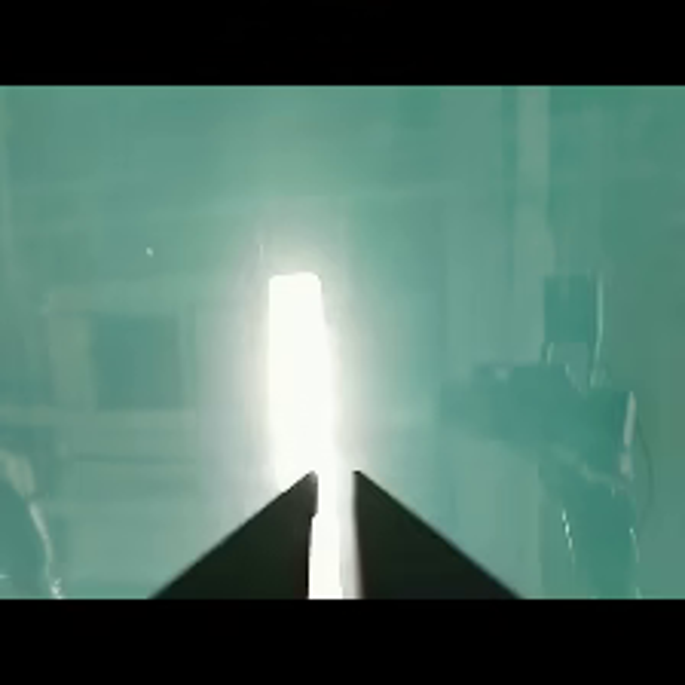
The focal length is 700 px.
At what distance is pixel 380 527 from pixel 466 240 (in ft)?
0.635

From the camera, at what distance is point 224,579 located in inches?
4.35

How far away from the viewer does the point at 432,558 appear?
118 millimetres

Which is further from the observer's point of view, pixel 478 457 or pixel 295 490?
pixel 478 457

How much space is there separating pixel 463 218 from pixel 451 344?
0.174 feet

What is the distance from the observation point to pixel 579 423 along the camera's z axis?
0.948 ft

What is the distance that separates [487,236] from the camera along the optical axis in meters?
0.293

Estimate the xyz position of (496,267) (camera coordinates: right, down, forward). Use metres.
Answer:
(0.083, -0.047, 0.293)

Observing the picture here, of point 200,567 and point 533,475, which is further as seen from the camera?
point 533,475

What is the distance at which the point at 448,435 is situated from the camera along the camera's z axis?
30.5 centimetres

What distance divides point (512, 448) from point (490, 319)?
55 mm

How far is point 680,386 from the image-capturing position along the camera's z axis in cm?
27.8

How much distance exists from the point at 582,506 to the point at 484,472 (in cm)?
4.1

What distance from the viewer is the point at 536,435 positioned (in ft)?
0.966

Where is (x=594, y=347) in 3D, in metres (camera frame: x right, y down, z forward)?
(0.121, -0.014, 0.285)

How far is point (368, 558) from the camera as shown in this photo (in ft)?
0.455

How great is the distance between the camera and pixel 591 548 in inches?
11.52

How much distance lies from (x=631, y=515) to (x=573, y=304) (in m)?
0.089

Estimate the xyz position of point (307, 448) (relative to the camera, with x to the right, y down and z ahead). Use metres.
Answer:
(0.005, 0.031, 0.326)

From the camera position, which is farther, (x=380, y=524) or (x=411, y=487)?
(x=411, y=487)

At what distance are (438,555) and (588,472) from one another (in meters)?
0.196
